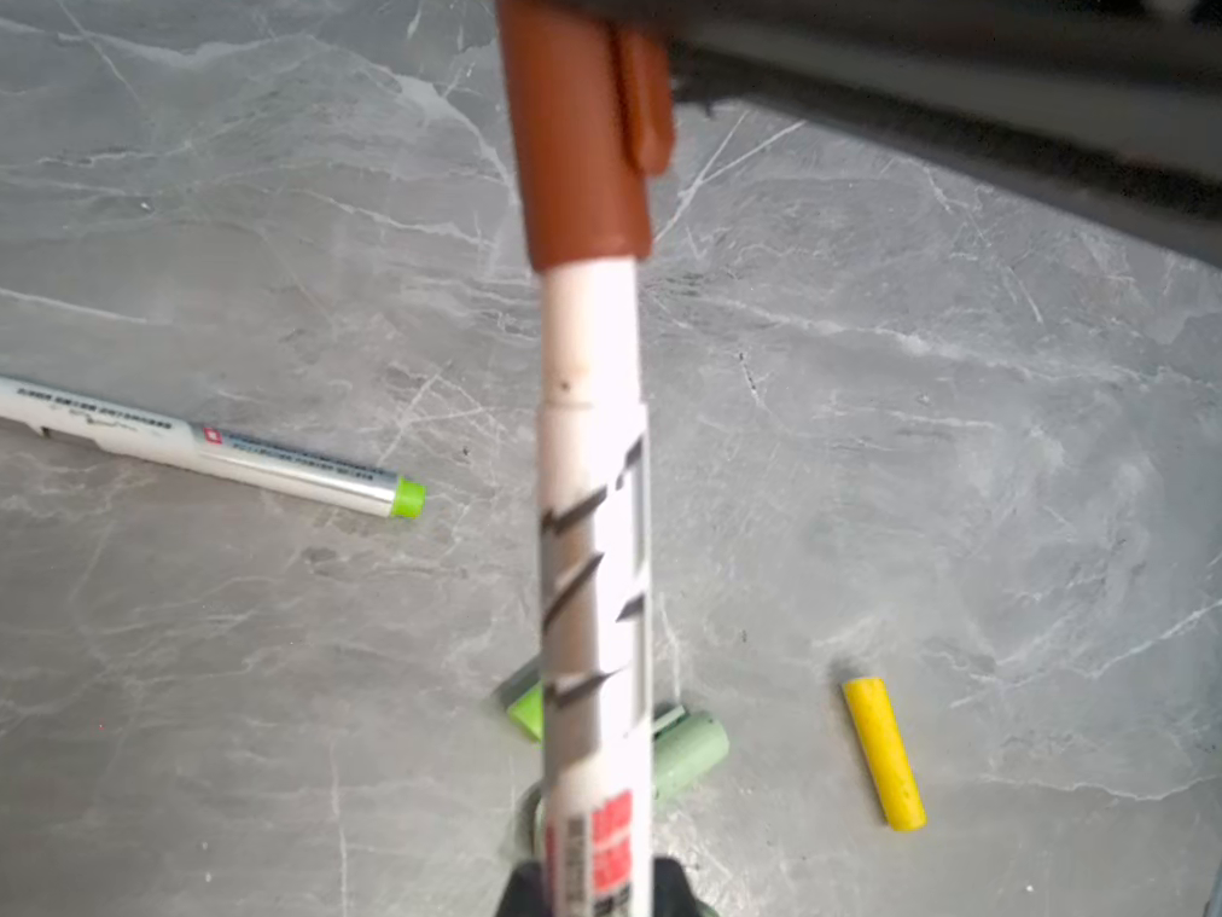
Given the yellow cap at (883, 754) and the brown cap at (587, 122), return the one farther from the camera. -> The yellow cap.
